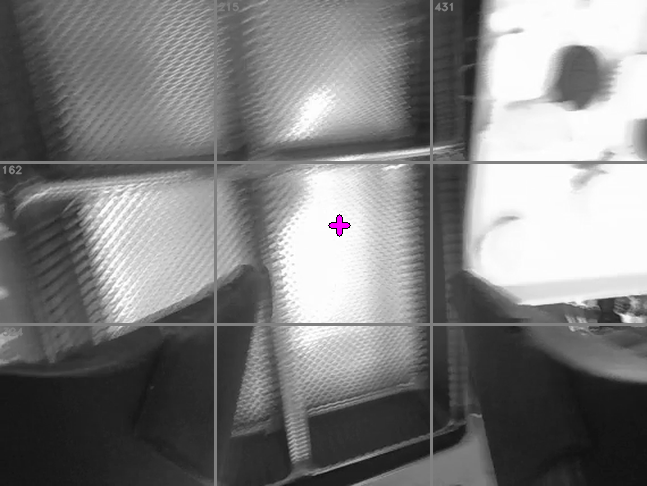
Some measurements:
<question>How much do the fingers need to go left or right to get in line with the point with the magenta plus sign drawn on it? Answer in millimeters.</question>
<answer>14 to the left</answer>
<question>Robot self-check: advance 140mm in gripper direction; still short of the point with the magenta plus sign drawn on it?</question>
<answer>nope</answer>
